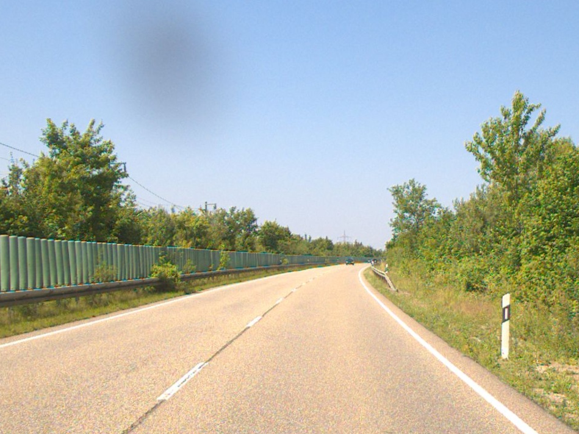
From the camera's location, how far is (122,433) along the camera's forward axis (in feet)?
28.1

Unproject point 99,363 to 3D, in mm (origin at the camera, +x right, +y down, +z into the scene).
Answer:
(-2704, 1991, 14148)

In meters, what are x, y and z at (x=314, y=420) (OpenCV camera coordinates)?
(0.24, 1.86, 9.37)

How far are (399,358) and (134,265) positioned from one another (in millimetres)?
22531

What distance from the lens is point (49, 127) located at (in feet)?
139

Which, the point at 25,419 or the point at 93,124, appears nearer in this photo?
the point at 25,419

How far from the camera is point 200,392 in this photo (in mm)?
11119

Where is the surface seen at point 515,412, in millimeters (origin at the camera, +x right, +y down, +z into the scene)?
(2361, 1945, 10090)

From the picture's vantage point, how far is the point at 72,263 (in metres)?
28.5

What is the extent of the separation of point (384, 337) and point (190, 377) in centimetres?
781

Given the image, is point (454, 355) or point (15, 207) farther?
point (15, 207)

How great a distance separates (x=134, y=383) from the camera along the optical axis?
11.9 meters

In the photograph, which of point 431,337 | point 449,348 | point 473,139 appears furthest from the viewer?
point 473,139

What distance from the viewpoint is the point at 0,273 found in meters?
22.0

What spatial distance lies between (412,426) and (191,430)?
2.09 m

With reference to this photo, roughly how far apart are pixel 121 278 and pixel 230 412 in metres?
25.5

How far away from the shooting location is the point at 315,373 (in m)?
13.4

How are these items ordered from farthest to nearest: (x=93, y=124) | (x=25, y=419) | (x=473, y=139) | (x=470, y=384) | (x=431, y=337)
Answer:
1. (x=93, y=124)
2. (x=473, y=139)
3. (x=431, y=337)
4. (x=470, y=384)
5. (x=25, y=419)

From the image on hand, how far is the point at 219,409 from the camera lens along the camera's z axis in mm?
10006

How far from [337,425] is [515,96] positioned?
23.9m

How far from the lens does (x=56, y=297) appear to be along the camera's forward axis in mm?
25431

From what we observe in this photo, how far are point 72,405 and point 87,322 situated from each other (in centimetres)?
1284

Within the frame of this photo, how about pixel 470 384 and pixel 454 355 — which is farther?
pixel 454 355
